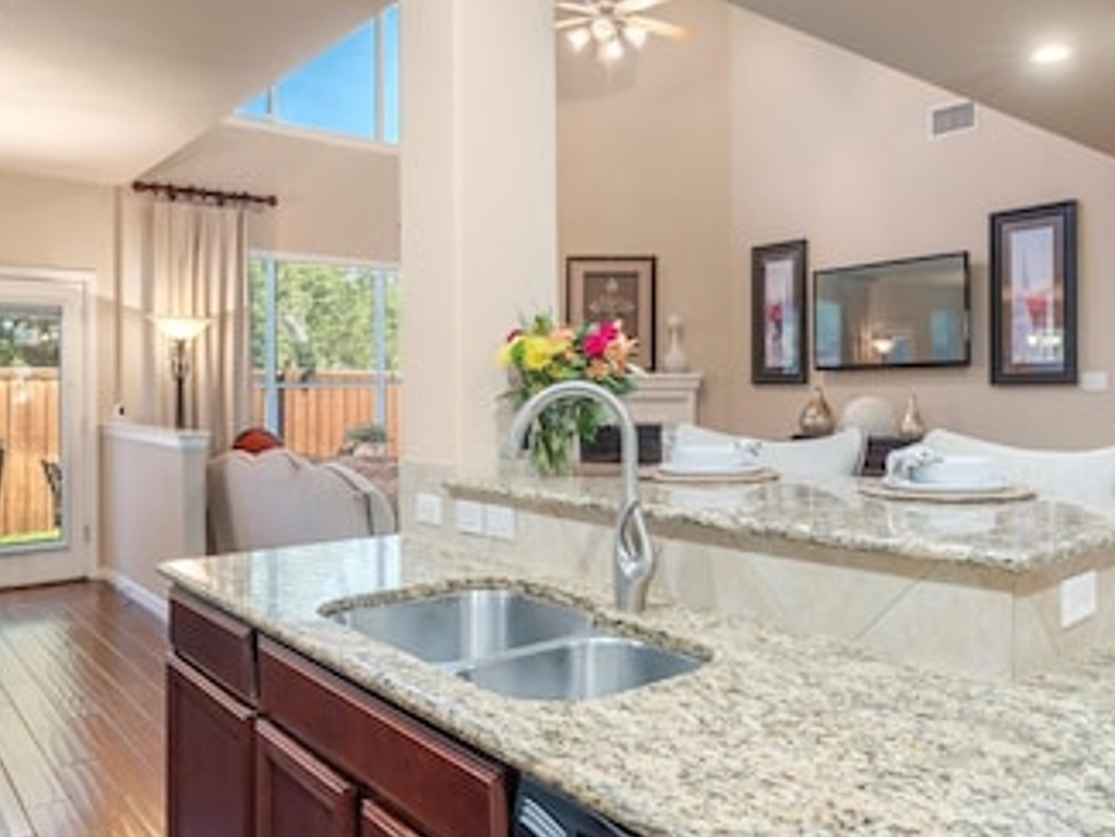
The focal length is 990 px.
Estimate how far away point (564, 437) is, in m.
2.615
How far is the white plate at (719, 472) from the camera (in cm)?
228.3
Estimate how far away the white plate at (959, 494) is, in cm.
191.1
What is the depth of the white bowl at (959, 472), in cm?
197.6
